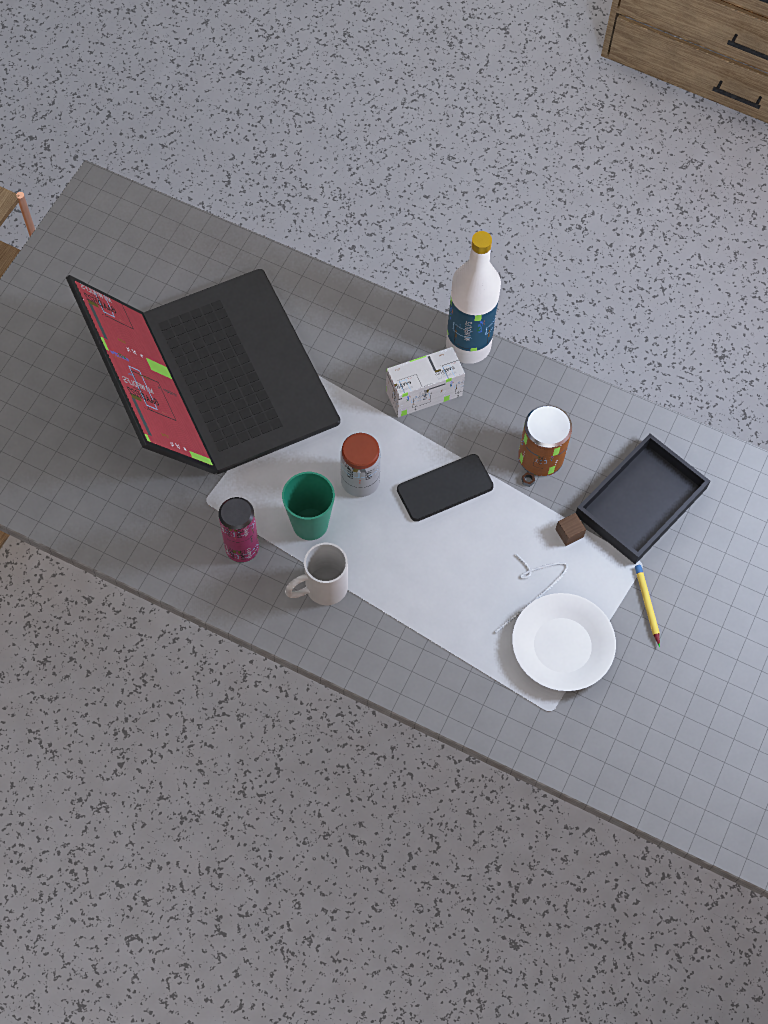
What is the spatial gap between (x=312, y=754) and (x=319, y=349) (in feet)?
3.298

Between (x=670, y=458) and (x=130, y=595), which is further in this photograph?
(x=130, y=595)

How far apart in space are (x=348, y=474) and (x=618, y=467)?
1.417 feet

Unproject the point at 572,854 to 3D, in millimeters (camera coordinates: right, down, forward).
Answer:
(383, 696, 3090)

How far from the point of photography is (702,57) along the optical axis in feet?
12.391

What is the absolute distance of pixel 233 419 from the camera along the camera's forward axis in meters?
2.456

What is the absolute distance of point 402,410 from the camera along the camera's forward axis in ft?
8.078

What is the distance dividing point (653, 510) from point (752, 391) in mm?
1247

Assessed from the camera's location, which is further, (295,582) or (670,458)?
(670,458)

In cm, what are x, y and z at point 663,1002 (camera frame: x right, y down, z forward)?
(54.6, 95.9, 297.2)

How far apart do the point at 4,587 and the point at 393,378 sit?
128.1cm

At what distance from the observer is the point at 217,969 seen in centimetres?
298.4

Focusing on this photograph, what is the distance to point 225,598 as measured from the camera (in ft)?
7.684

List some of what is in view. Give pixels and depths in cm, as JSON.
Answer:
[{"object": "phone", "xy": [445, 487], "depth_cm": 241.7}, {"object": "tray", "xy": [642, 498], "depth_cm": 242.0}]

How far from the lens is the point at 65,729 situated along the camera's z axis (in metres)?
3.182

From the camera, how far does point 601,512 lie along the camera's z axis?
2.409 m

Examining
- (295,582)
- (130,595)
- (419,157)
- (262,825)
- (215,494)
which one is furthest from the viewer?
(419,157)

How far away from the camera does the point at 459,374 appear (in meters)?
2.430
